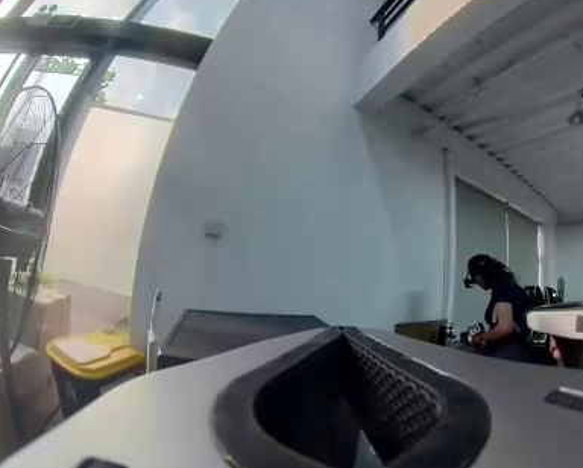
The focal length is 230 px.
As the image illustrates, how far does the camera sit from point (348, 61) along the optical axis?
1699mm

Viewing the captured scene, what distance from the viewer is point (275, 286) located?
140.1 centimetres

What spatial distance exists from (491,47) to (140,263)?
2.669m

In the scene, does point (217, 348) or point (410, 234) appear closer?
point (217, 348)

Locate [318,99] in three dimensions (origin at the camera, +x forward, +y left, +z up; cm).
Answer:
(157.6, -17.2, 103.1)

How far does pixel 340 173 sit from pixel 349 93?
2.509ft

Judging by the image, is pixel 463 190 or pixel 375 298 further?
pixel 463 190

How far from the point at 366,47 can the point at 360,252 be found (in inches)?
80.54

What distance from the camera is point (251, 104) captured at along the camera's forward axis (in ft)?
4.673

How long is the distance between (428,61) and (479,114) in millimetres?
1139

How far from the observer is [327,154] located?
156.8 cm

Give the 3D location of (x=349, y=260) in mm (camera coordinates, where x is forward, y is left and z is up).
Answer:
(1564, -404, -192)

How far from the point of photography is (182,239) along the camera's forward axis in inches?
49.89

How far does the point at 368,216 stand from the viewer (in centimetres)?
163.3

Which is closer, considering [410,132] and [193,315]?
[193,315]

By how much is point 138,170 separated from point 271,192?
98.9 cm

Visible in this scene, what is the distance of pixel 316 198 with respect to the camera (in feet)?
4.983

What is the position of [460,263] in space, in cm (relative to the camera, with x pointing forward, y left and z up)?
(220.2, -194.3, -38.7)

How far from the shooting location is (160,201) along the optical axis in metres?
1.240

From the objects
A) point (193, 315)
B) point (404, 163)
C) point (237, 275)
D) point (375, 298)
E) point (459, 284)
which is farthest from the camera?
point (459, 284)

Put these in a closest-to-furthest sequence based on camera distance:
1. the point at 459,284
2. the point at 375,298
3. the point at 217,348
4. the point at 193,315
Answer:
the point at 217,348, the point at 193,315, the point at 375,298, the point at 459,284

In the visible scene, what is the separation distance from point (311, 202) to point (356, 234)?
401 mm

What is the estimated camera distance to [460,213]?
89.49 inches
